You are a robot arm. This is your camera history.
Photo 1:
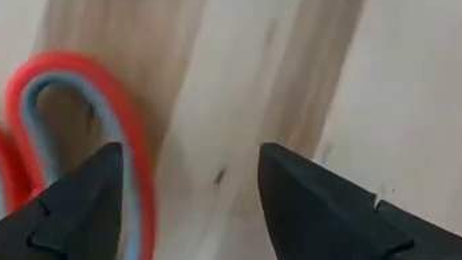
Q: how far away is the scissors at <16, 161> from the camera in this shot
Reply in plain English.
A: The scissors at <16, 161> sits about 111 millimetres away.
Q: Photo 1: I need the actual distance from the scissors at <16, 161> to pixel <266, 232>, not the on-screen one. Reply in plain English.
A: They're about 74 millimetres apart.
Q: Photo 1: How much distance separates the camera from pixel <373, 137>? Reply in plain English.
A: Depth: 136 millimetres.
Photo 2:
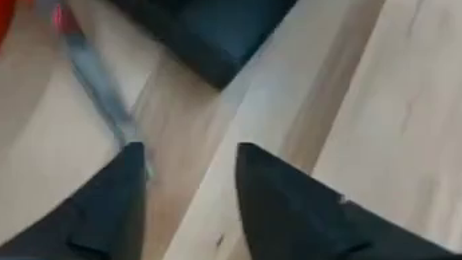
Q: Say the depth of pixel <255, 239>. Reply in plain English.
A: I'd estimate 95 millimetres.
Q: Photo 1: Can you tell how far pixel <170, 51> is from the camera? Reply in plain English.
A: It's roughly 121 millimetres from the lens.
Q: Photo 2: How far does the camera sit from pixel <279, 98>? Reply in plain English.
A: Maybe 212 millimetres.
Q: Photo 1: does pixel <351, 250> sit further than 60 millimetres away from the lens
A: Yes.
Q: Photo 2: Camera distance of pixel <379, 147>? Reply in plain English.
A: Roughly 220 millimetres from the viewpoint.
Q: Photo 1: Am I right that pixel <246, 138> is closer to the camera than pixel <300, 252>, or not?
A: No.
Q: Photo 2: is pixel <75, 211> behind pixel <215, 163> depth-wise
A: No.
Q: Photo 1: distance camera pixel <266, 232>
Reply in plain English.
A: About 133 millimetres.
